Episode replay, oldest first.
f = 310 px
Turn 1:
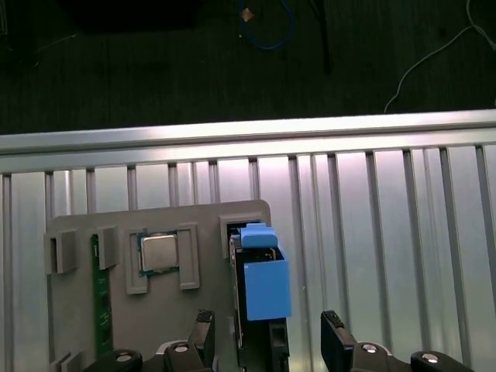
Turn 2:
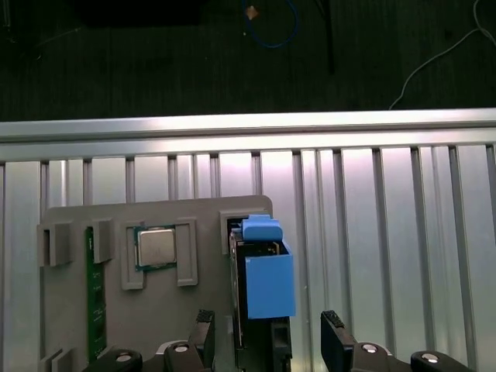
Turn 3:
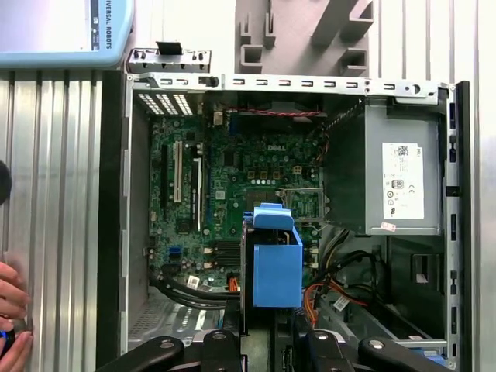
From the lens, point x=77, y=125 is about 45.3cm away.
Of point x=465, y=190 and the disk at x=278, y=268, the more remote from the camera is point x=465, y=190.
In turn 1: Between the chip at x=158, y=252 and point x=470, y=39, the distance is 151.7cm.
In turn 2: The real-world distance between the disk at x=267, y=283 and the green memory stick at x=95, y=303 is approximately 19.3cm.
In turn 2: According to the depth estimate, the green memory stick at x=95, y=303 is 25.5cm from the camera.
